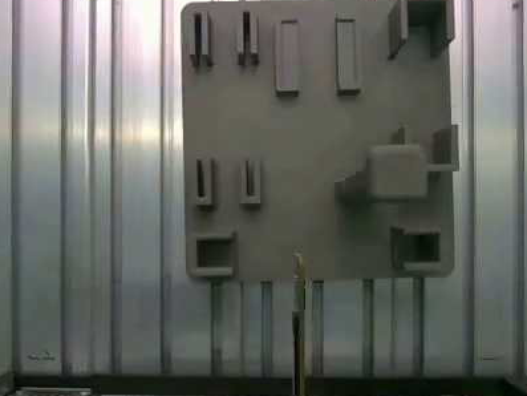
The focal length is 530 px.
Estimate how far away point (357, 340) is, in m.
0.412
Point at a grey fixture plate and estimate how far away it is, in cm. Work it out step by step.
Location: (312, 133)
Endpoints: (185, 143), (457, 134)
Size in the image = sqrt((457 - 185)^2 + (143 - 134)^2) = 272 px
Actual size ≈ 20.1 cm
Depth = focal length * actual size / size in the image = 530 * 20.1 / 272 = 39.2 cm
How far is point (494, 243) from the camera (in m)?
0.412
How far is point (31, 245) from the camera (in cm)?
41.6
